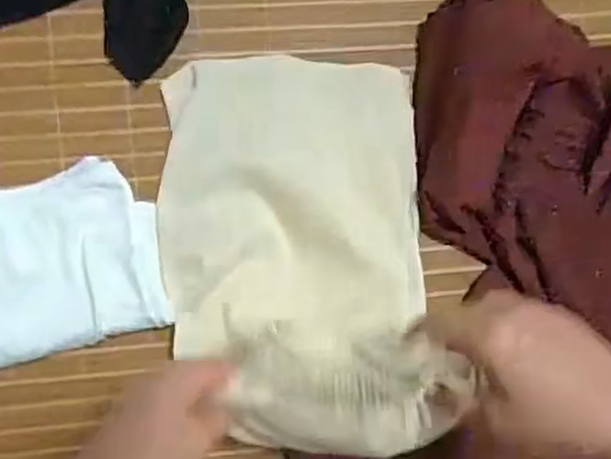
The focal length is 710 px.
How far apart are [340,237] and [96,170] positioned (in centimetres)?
21.3

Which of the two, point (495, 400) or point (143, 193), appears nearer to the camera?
point (495, 400)

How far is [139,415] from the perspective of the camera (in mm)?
636

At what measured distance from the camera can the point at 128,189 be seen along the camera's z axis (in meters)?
0.591

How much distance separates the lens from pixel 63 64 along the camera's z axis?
1.999 ft

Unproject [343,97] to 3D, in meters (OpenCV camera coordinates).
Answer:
(0.033, -0.116, 0.631)

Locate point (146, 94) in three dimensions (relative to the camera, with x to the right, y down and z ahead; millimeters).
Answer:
(-136, -115, 617)

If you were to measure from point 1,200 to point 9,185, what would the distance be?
37 mm

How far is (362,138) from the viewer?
0.633m

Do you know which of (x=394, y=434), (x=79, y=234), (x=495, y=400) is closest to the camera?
(x=495, y=400)

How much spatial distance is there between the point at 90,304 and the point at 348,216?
0.230 meters

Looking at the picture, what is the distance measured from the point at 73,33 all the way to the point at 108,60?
0.118 ft

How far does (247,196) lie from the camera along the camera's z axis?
610 mm

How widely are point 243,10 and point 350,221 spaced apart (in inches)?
7.99

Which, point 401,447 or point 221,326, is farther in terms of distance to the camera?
point 221,326

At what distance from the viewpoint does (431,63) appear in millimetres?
625

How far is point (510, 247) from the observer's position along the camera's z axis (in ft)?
2.021

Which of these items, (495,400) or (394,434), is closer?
(495,400)

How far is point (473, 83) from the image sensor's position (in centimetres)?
61.1

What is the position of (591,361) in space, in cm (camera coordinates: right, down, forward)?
(14.6, 6.7, 36.2)

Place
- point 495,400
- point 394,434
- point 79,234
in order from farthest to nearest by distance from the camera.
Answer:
point 79,234 → point 394,434 → point 495,400

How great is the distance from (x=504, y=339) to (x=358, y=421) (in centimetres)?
12.2

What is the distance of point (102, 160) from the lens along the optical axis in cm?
60.3
